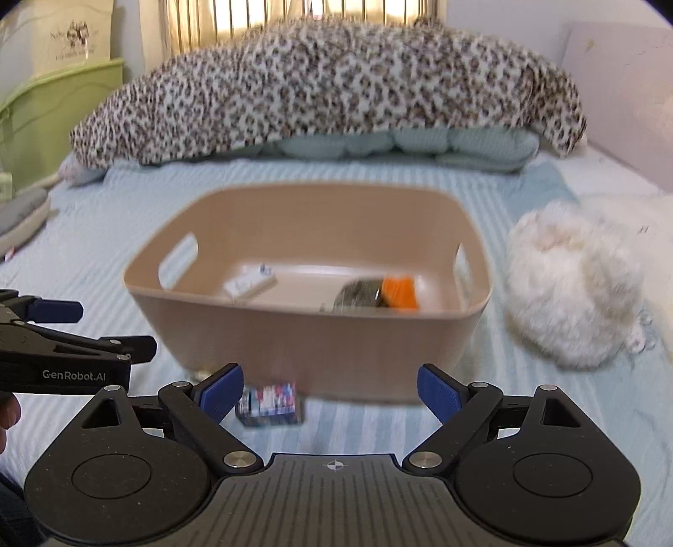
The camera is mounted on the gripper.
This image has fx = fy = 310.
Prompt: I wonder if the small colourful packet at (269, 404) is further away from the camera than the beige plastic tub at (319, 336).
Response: Yes.

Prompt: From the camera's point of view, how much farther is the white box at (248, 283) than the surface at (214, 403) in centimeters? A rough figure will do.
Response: 27

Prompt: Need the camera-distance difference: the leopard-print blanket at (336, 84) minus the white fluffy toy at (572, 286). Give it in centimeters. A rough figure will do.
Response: 35

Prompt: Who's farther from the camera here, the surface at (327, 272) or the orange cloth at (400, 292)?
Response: surface at (327, 272)

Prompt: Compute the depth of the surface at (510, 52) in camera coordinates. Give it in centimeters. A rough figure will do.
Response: 47

